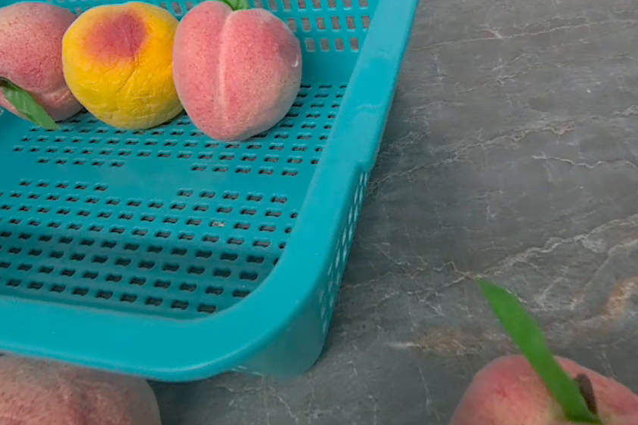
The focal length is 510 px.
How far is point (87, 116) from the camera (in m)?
0.36
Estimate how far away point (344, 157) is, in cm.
15.1
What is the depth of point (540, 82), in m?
0.31
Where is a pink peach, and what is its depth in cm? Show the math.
Position in the image: (236, 51)
Endpoints: (175, 68), (301, 74)
Span in the image = sqrt((301 - 175)^2 + (74 - 68)^2) = 126 px
True span ≈ 6.8 cm
Depth = focal length * true span / span in the image = 510 * 6.8 / 126 = 27.5 cm
